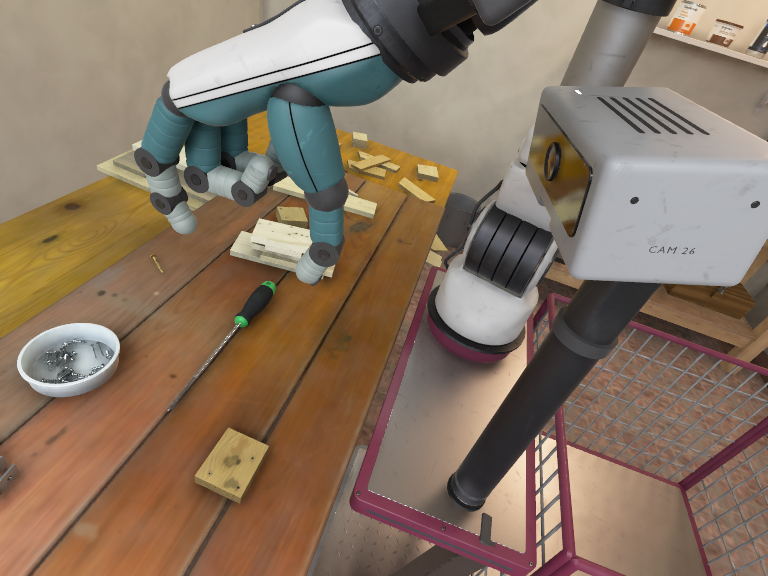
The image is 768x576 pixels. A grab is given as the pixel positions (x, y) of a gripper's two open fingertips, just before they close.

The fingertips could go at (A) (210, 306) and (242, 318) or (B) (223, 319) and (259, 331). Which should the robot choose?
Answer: B

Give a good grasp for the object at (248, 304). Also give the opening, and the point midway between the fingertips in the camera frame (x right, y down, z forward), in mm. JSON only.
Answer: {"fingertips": [[233, 312], [260, 324]], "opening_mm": 44, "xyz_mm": [-198, 44, 619]}

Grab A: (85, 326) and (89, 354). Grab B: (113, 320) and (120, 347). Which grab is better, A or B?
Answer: A

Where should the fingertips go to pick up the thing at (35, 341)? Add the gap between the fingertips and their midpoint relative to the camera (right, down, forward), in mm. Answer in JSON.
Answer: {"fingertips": [[6, 376], [91, 356]], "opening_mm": 79, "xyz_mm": [-382, 89, 491]}

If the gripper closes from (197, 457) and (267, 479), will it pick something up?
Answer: Yes

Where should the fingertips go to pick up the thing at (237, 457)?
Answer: [[202, 452], [265, 479]]

